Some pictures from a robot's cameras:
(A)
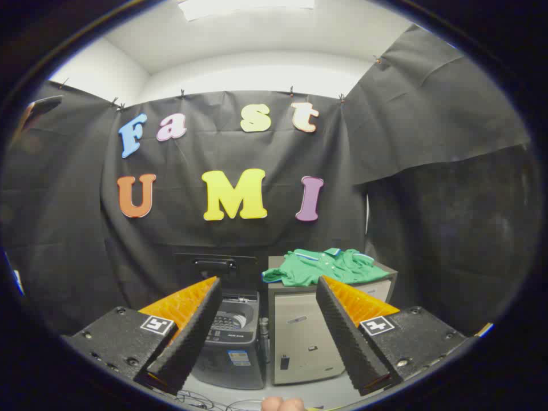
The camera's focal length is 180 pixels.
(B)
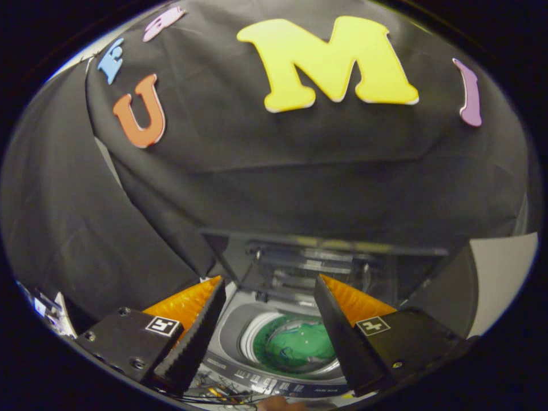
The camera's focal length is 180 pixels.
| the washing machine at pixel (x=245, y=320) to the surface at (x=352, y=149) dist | 55.4 centimetres. |
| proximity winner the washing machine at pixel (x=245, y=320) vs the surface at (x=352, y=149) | The washing machine at pixel (x=245, y=320). |
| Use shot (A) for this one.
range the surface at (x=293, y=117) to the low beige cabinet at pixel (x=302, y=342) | 137.1 centimetres. |
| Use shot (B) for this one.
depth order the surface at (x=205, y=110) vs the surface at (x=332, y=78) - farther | The surface at (x=205, y=110). |
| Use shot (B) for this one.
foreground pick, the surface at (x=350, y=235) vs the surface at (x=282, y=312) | The surface at (x=282, y=312). |
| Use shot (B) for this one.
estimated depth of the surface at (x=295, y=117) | 39.9 centimetres. |
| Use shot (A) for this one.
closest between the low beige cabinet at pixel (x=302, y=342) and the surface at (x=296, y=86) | The low beige cabinet at pixel (x=302, y=342). |
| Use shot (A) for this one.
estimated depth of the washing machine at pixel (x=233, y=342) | 45.5 centimetres. |
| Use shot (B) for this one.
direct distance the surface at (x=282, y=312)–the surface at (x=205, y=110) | 64.4 centimetres. |
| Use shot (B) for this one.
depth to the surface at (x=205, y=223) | 78.4 centimetres. |
